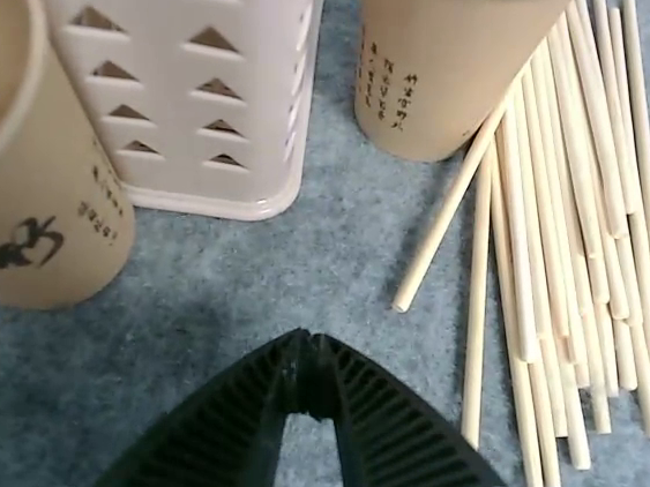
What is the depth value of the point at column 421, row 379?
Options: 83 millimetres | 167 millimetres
167 millimetres
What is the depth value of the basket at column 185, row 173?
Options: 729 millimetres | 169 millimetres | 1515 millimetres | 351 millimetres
169 millimetres
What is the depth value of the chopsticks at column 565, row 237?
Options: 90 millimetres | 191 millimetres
191 millimetres
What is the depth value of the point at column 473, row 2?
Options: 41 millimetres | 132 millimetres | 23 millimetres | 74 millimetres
132 millimetres
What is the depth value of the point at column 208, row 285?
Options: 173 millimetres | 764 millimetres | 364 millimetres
173 millimetres
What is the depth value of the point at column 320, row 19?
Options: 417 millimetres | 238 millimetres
238 millimetres
